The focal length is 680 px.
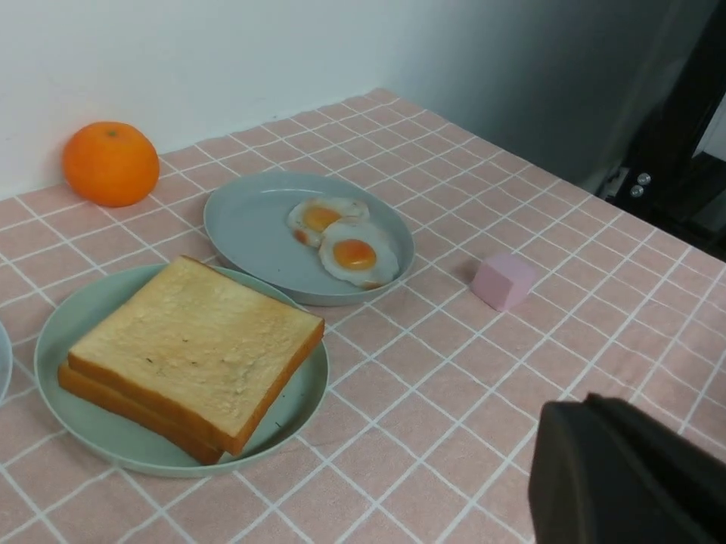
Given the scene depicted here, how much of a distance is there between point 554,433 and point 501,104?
1296 millimetres

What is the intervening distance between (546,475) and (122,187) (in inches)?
20.85

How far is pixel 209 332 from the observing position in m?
0.450

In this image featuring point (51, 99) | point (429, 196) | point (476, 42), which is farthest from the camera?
point (476, 42)

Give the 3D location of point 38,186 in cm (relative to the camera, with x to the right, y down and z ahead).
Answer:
(-28.5, -7.6, 58.6)

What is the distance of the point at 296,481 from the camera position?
425 millimetres

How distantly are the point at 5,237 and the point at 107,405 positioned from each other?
0.203m

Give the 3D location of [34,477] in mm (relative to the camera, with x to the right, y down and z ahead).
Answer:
(-185, 116, 373)

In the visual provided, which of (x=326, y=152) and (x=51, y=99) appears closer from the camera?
(x=51, y=99)

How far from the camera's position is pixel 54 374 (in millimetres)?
424

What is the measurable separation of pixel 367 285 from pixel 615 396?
0.701 feet

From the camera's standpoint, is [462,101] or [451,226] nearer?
[451,226]

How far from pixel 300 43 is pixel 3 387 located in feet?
1.703

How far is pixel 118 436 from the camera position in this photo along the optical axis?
1.340 feet

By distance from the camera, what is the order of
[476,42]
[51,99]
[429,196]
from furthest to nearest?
[476,42]
[429,196]
[51,99]

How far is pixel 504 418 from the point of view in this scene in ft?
1.676

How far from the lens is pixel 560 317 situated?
623 millimetres

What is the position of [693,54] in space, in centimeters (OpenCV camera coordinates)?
(38.9, -25.8, 84.3)

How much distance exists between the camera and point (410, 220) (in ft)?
2.309

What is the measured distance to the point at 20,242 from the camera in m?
0.528

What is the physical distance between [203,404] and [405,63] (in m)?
0.707

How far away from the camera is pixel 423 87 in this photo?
1.054 metres

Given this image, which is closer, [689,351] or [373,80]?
[689,351]
